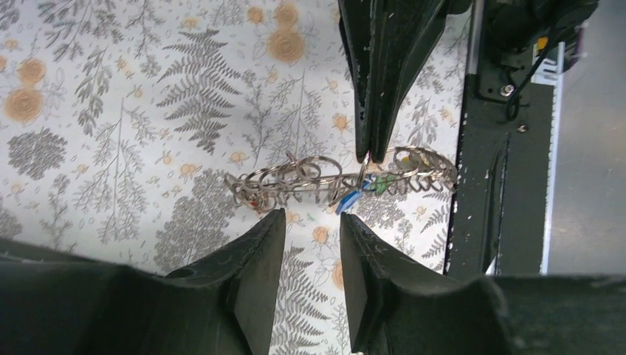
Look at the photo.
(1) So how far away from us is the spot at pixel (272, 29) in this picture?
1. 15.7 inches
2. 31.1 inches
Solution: 1
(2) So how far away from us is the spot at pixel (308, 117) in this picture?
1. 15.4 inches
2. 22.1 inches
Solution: 1
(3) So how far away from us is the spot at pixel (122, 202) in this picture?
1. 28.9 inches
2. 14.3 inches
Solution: 2
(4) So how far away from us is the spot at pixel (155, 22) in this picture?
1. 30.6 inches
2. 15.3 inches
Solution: 2
